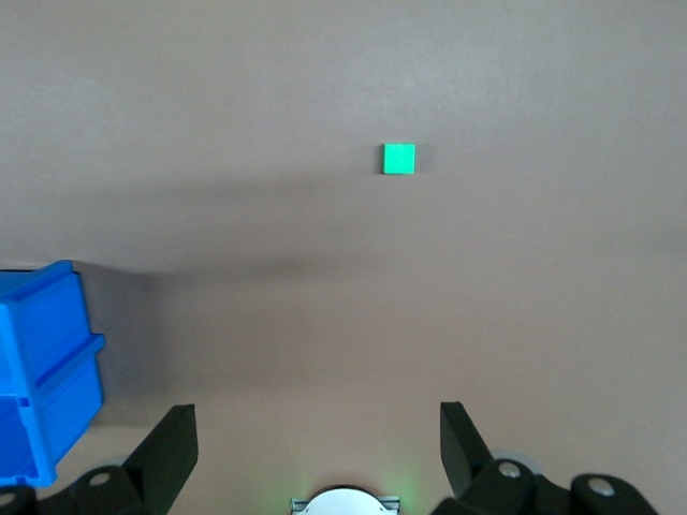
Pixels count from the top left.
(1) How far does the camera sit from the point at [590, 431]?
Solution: Along the camera's viewing axis, the point at [590, 431] is 64.2 cm out.
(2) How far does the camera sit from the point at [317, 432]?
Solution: Along the camera's viewing axis, the point at [317, 432] is 65.3 cm out.
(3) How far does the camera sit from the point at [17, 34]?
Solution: Along the camera's viewing axis, the point at [17, 34] is 49.1 cm out.
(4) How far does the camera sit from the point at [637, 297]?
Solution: Along the camera's viewing axis, the point at [637, 297] is 57.3 cm out.
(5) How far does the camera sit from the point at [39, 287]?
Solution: Along the camera's viewing axis, the point at [39, 287] is 50.8 cm out.
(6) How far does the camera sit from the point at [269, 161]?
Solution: Along the camera's viewing axis, the point at [269, 161] is 53.0 cm out.
